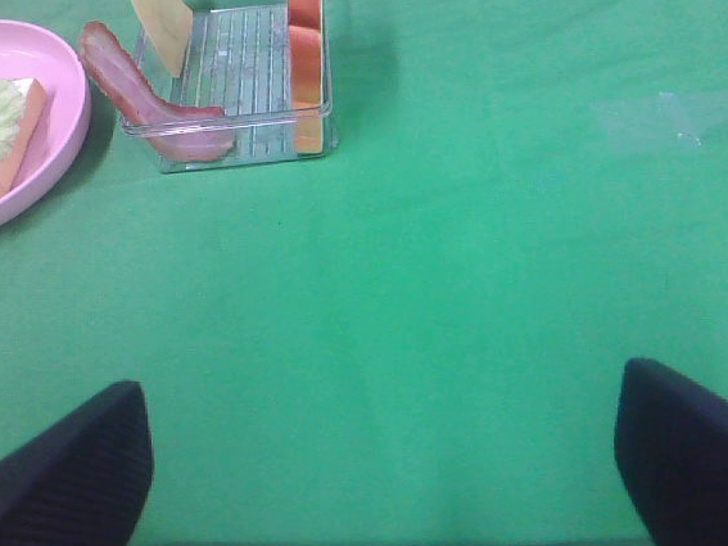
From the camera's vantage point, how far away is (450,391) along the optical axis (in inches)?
13.26

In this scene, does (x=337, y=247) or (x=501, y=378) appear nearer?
(x=501, y=378)

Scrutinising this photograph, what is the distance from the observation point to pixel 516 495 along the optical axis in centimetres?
30.9

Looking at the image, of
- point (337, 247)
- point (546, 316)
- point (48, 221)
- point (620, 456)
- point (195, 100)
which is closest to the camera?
point (620, 456)

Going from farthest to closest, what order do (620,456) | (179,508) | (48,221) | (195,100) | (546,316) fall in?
(195,100) > (48,221) > (546,316) > (179,508) > (620,456)

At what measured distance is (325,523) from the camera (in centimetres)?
31.0

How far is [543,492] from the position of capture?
1.011 feet

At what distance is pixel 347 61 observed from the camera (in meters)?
0.476

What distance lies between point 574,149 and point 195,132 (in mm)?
243

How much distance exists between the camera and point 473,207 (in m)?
0.396

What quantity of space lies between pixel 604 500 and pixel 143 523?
0.717ft

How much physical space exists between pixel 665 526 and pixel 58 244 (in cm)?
39.1

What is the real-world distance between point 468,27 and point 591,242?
207 millimetres

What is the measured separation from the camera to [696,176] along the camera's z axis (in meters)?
0.394

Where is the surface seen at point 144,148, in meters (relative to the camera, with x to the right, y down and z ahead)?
(-0.143, -0.081, 0.419)

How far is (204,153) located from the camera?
423 millimetres

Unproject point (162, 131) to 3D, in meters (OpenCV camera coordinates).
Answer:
(-0.124, -0.087, 0.394)

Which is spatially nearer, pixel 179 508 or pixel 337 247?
pixel 179 508

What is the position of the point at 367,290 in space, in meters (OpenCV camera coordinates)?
(0.002, 0.010, 0.372)

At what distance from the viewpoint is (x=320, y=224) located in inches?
15.72

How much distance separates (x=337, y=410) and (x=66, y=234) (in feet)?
0.700

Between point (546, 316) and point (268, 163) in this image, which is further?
point (268, 163)

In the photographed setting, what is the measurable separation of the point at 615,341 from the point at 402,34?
0.282 metres
